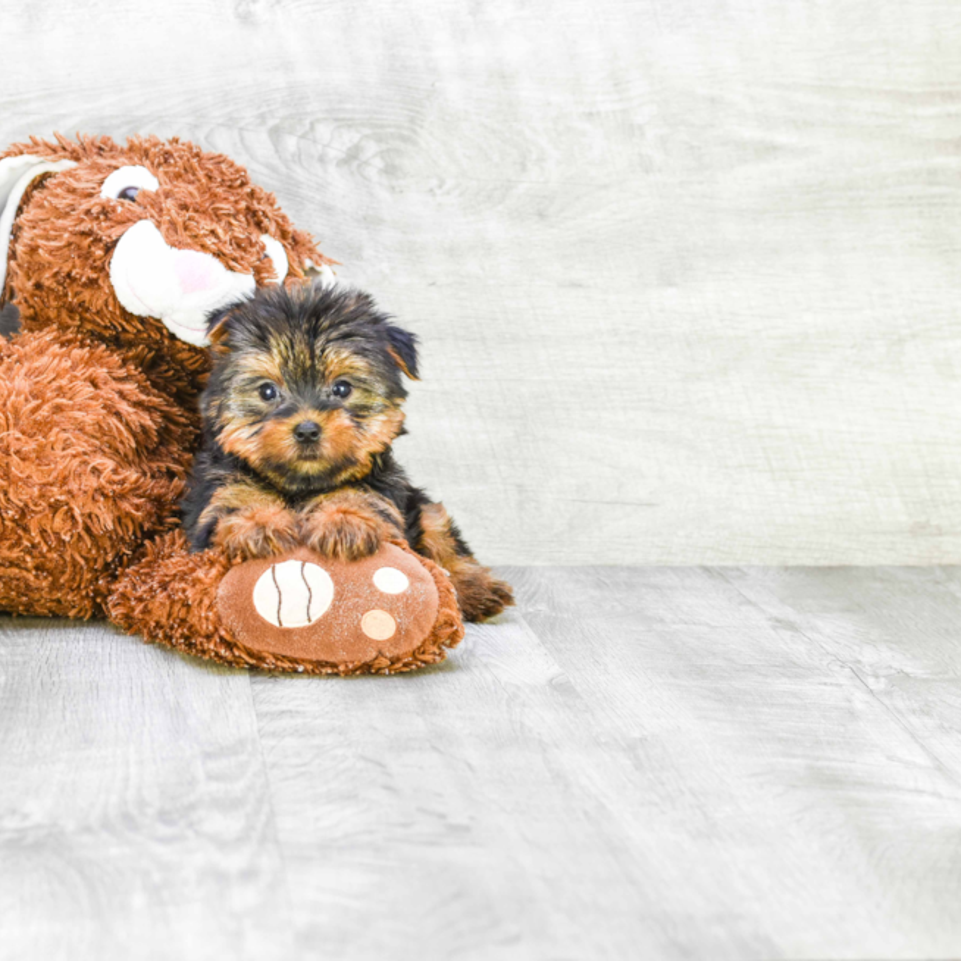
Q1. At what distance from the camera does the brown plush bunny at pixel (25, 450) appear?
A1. Close to 91.1 centimeters.

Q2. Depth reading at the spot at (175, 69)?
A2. Roughly 107.0 centimeters.

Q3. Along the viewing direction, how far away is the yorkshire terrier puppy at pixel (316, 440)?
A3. It's 85.3 centimeters away.

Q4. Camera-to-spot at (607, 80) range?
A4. The depth is 109.1 centimeters.

